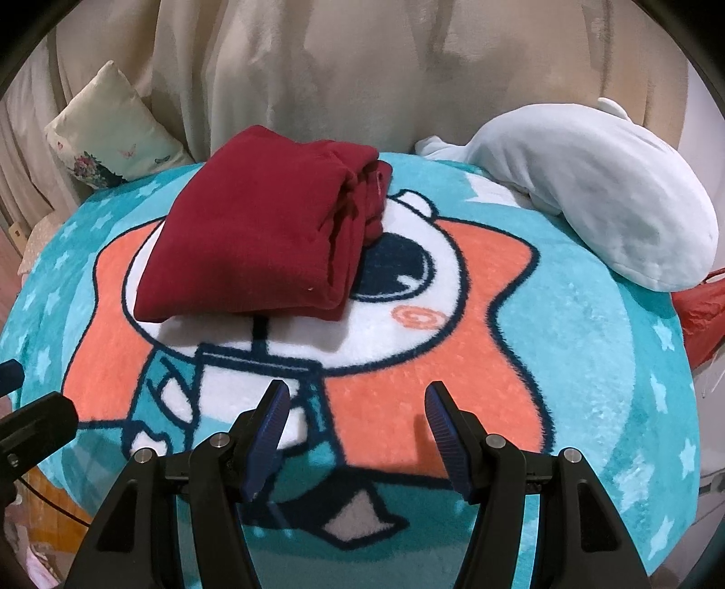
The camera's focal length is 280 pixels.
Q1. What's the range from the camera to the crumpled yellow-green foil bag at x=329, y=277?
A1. Not in view.

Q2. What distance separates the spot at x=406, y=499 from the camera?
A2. 13.0 cm.

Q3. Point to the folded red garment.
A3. x=263, y=227

